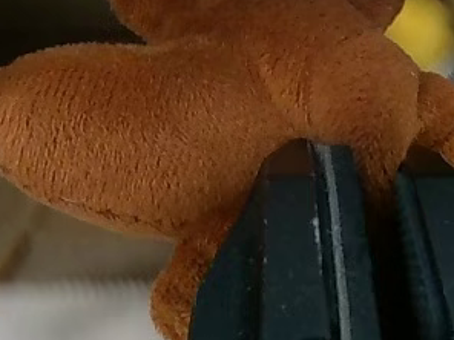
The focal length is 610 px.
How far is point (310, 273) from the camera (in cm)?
6.2
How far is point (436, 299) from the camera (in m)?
0.06
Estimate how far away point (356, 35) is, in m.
0.10
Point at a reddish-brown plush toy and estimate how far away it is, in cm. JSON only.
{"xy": [149, 138], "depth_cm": 9.7}
